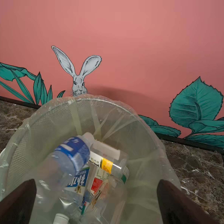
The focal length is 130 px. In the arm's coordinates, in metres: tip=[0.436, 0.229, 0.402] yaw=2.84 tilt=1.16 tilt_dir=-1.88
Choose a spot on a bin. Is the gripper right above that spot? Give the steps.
Bin: at (53, 110)
Where the gripper would land: (94, 217)
Gap right in the image ≈ -0.084 m
Gap up in the image ≈ 0.157 m
Image right, in the arm's axes = (cos(yaw), sin(yaw)) = (cos(2.84), sin(2.84)) = (-0.955, 0.297)
Image up, in the arm's axes = (-sin(yaw), cos(yaw)) = (-0.297, -0.955)
Move = gap right * image right + gap up * image up = -0.084 * (-0.955, 0.297) + 0.157 * (-0.297, -0.955) = (0.034, -0.175) m
New position = tip + move = (0.436, 0.229) + (0.034, -0.175) = (0.470, 0.054) m
Distance to move = sqrt(0.034^2 + (-0.175)^2) = 0.178 m
Lined up (within 0.02 m)? 0.178 >= 0.02, so no
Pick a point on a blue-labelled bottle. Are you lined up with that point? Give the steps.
Blue-labelled bottle: at (71, 157)
Where the gripper would land: (94, 217)
Gap right in the image ≈ -0.045 m
Gap up in the image ≈ 0.079 m
Image right, in the arm's axes = (cos(yaw), sin(yaw)) = (cos(2.84), sin(2.84)) = (-0.955, 0.297)
Image up, in the arm's axes = (-sin(yaw), cos(yaw)) = (-0.297, -0.955)
Move = gap right * image right + gap up * image up = -0.045 * (-0.955, 0.297) + 0.079 * (-0.297, -0.955) = (0.020, -0.089) m
New position = tip + move = (0.436, 0.229) + (0.020, -0.089) = (0.456, 0.140) m
Distance to move = sqrt(0.020^2 + (-0.089)^2) = 0.091 m
Lined up (within 0.02 m)? 0.091 >= 0.02, so no
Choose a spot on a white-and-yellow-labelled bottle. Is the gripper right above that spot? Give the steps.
White-and-yellow-labelled bottle: at (103, 162)
Where the gripper would land: (94, 217)
Gap right in the image ≈ 0.024 m
Gap up in the image ≈ 0.089 m
Image right, in the arm's axes = (cos(yaw), sin(yaw)) = (cos(2.84), sin(2.84)) = (-0.955, 0.297)
Image up, in the arm's axes = (-sin(yaw), cos(yaw)) = (-0.297, -0.955)
Move = gap right * image right + gap up * image up = 0.024 * (-0.955, 0.297) + 0.089 * (-0.297, -0.955) = (-0.049, -0.078) m
New position = tip + move = (0.436, 0.229) + (-0.049, -0.078) = (0.387, 0.151) m
Distance to move = sqrt((-0.049)^2 + (-0.078)^2) = 0.092 m
Lined up (within 0.02 m)? 0.092 >= 0.02, so no
